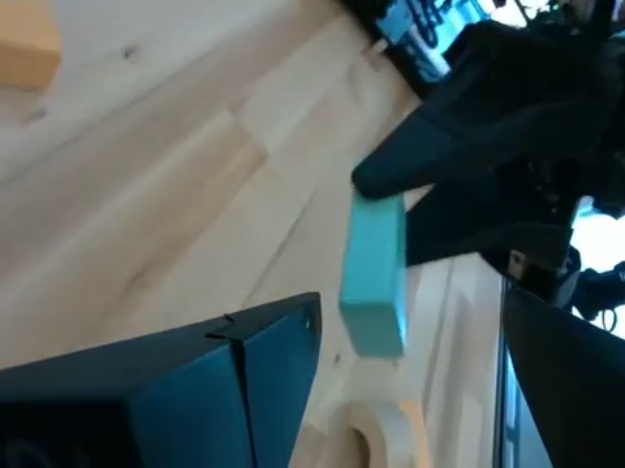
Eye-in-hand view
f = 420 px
Would the orange block at (8, 40) remain out ahead of the end effector after it moves 16 cm forward?
no
What planar nudge makes the fingers point straight at the orange block at (8, 40)?
left: 16.7 cm / up: 7.4 cm
Straight-line distance, gripper fingertips to the small block at (373, 293)?
1.2 cm
